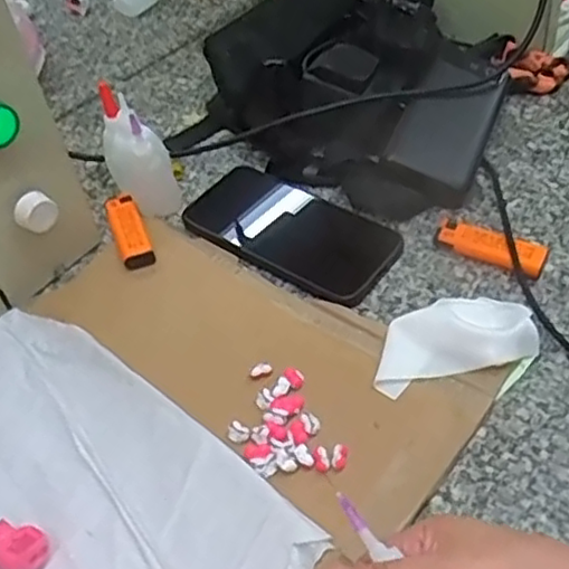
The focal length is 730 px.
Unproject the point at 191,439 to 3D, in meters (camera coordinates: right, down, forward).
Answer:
(-0.053, 0.090, 0.428)

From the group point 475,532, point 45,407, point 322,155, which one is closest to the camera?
point 475,532

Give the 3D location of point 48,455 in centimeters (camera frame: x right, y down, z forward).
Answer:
(-13.6, 9.9, 43.4)

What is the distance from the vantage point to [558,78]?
0.656m

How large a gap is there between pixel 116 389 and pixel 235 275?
0.409 feet

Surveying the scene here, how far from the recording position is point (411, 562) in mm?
298

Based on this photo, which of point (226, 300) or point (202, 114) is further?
point (202, 114)

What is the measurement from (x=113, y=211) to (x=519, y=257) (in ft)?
1.017

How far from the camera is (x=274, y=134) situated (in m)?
0.610

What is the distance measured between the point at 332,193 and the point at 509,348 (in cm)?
20.6

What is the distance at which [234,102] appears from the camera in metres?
0.627

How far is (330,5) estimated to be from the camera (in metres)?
0.724

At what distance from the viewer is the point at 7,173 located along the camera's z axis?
0.487m

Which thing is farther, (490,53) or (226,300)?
(490,53)

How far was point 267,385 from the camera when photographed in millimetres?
458

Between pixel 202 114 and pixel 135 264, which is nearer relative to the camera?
pixel 135 264

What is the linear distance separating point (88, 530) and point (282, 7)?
52.6cm

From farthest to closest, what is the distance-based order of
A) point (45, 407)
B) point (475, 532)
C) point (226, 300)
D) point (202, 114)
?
point (202, 114) → point (226, 300) → point (45, 407) → point (475, 532)

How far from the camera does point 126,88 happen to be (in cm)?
73.3

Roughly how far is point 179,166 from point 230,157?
0.148 ft

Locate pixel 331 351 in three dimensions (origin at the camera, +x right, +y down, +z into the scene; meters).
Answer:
(0.031, 0.044, 0.479)

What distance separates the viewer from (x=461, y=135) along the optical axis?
23.22 inches

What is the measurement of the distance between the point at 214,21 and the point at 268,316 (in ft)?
1.483
